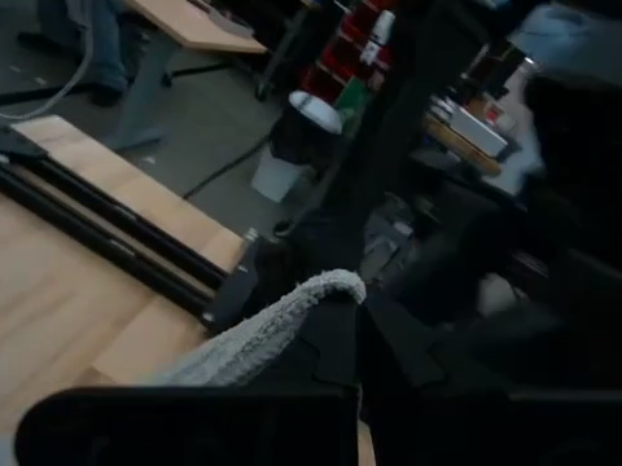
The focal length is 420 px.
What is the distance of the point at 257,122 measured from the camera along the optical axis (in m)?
3.56

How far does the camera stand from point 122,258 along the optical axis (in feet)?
1.52

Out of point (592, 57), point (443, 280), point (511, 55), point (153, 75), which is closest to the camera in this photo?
point (592, 57)

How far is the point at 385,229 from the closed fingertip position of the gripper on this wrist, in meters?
2.42

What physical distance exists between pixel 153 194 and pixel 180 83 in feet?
9.80

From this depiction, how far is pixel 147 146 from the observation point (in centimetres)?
231.9

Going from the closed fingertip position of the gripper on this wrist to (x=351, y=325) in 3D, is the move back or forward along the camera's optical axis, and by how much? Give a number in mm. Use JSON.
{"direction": "back", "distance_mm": 28}

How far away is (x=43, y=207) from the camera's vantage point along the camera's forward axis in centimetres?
45.6

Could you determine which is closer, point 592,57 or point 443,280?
point 592,57

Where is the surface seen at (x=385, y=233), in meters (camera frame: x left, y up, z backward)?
(-0.447, -0.005, -2.502)

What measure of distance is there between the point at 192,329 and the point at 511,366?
38.1 cm

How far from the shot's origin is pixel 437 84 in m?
0.37

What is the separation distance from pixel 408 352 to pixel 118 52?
273.7cm

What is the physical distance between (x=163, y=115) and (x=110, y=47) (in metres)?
0.50

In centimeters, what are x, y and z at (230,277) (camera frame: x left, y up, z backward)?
(9.8, -5.4, -51.3)

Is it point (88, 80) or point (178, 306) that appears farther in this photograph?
point (88, 80)

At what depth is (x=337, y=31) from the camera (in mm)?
3736

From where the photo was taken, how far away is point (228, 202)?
235.5cm

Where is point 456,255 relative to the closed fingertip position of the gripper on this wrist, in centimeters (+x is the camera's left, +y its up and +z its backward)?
(-4.7, 1.1, -6.3)

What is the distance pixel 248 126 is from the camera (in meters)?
3.37

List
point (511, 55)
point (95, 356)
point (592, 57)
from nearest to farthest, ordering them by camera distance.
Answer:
1. point (592, 57)
2. point (95, 356)
3. point (511, 55)

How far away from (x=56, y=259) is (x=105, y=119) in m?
2.13

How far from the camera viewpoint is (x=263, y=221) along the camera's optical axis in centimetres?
239.6

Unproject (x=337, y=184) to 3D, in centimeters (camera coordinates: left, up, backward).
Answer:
(-2.6, 4.7, -40.5)

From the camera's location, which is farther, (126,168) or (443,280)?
(126,168)

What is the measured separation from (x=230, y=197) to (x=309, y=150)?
0.53m

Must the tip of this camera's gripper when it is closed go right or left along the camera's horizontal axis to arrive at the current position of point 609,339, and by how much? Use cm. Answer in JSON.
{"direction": "right", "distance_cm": 7.9}
